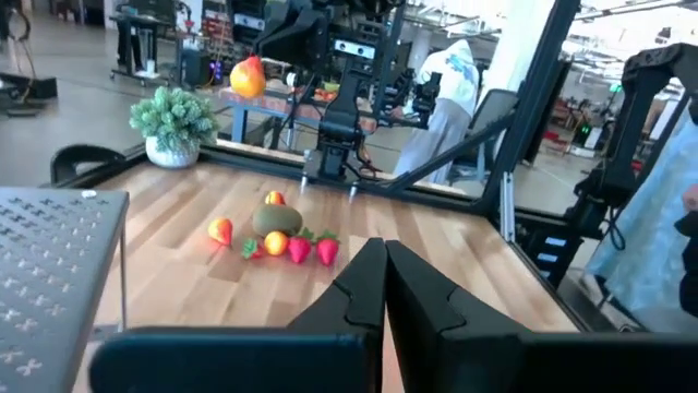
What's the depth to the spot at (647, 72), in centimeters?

68.5 cm

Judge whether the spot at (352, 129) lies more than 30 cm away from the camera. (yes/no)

yes

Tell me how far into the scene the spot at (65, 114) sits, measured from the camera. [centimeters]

355.9 cm

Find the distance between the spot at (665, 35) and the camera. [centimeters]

435.8 cm

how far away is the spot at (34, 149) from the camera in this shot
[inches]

105.5 in

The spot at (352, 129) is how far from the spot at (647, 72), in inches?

23.2 in

